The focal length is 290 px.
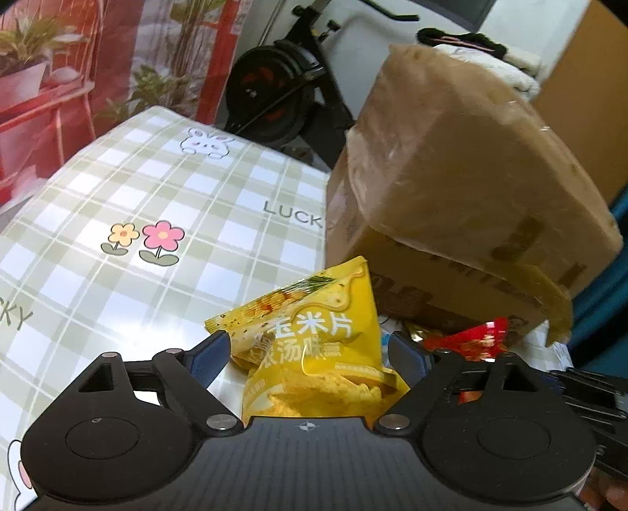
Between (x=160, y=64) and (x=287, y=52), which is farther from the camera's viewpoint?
(x=287, y=52)

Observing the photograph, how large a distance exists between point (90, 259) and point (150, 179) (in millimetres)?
130

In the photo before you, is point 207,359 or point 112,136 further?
point 112,136

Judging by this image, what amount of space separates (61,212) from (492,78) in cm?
39.4

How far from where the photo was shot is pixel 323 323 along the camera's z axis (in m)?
0.167

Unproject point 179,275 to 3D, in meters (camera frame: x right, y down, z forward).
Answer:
(-0.116, 0.006, 0.242)

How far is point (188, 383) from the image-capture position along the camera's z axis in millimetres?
74

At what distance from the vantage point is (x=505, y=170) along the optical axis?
16.4 centimetres

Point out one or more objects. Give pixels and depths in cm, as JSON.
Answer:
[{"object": "checked tablecloth", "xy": [137, 204], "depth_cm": 27.0}, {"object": "puffy yellow corn-chip bag", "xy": [314, 346], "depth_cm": 15.6}]

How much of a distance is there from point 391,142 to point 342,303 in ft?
0.424

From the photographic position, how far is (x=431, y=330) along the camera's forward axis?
1.002 feet

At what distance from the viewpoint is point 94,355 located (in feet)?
0.555

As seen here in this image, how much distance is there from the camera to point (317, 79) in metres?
1.000

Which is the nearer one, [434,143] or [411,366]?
[411,366]

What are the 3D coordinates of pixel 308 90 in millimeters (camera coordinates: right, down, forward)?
(-13, -708, 1033)

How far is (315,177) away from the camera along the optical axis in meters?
0.425

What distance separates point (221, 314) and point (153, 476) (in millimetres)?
186

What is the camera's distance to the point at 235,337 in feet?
0.614
